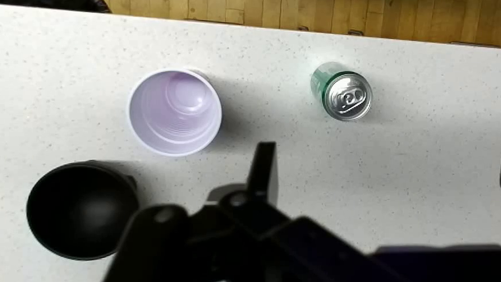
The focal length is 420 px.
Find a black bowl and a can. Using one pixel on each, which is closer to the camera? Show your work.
Black bowl: pixel (81, 200), depth ≈ 50.6 cm
Can: pixel (339, 87), depth ≈ 45.8 cm
Compare the depths: 45.8 < 50.6
Closer: can
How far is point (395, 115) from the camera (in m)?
0.585
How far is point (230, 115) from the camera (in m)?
0.548
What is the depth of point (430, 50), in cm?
57.2
